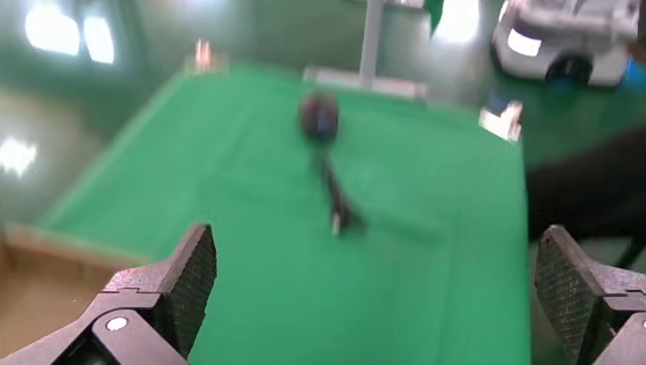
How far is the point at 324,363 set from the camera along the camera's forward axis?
0.504 meters

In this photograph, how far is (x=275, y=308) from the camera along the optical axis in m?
0.548

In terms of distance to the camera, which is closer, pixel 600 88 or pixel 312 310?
pixel 312 310

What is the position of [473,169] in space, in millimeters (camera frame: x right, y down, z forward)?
(224, -19, 742)

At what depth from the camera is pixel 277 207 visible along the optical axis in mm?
658

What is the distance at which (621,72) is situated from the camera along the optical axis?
2.438m

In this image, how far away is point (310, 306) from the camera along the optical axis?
1.815ft

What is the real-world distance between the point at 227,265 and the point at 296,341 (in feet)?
0.417

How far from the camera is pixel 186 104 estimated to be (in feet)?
2.625

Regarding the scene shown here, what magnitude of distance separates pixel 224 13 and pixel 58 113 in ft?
3.582

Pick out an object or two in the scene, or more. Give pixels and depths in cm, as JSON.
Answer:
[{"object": "mouse", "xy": [320, 118], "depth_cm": 75.6}]

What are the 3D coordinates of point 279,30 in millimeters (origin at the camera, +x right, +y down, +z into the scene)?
(-224, -786, 2677)

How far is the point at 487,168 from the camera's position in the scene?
2.439 ft

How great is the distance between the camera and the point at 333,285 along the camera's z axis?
574 mm

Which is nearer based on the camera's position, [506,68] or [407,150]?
[407,150]

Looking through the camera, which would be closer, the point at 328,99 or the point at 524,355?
the point at 524,355

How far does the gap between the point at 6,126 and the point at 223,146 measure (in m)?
1.634

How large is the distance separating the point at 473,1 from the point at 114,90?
213.2 cm
